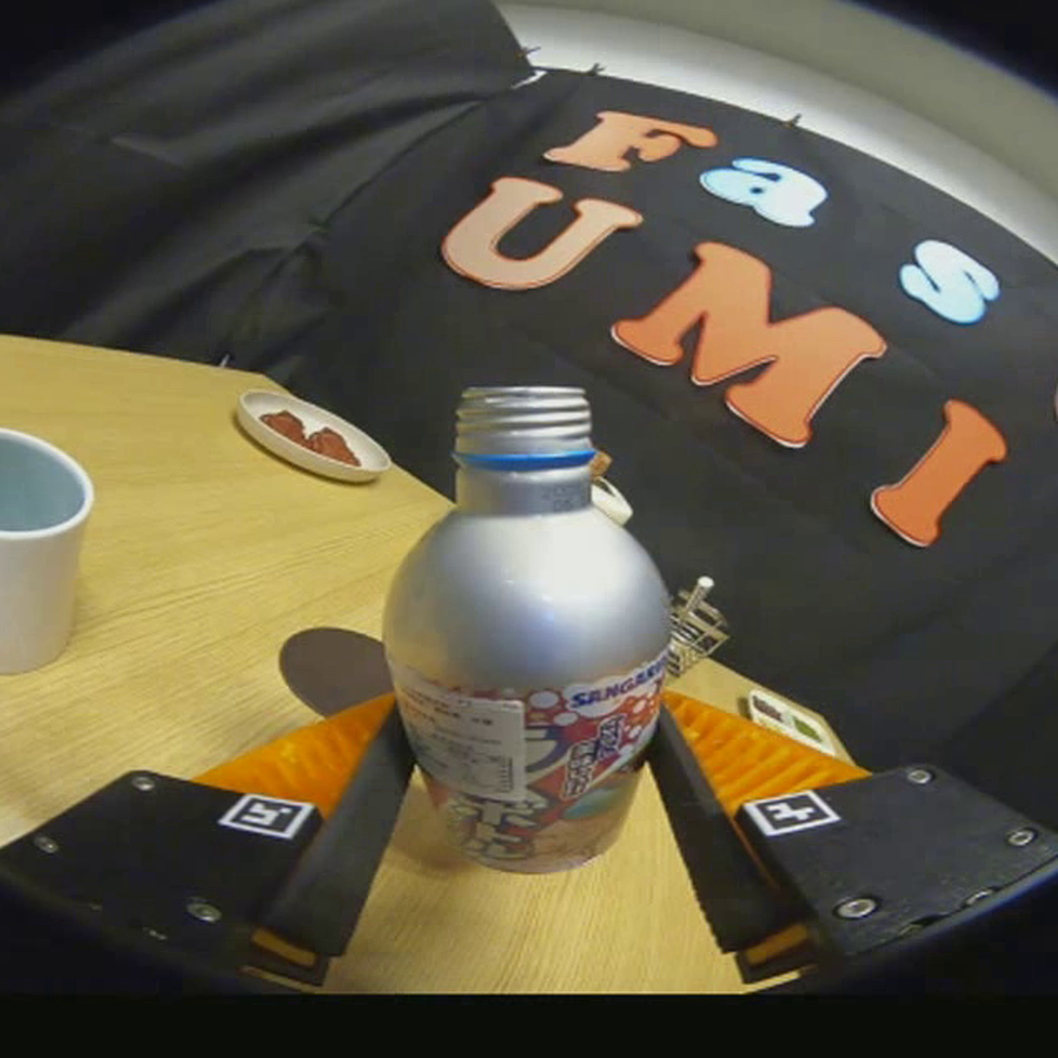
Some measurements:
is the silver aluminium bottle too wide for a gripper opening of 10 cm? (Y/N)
N
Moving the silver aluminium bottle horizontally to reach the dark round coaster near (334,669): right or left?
left
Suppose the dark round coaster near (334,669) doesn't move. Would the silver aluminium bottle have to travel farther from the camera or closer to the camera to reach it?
farther
